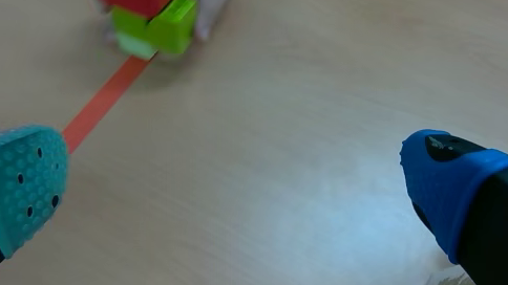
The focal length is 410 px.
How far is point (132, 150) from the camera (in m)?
0.352
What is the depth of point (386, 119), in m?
0.403
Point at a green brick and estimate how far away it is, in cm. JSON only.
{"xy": [170, 27], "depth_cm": 34.5}
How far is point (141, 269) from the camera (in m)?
0.305
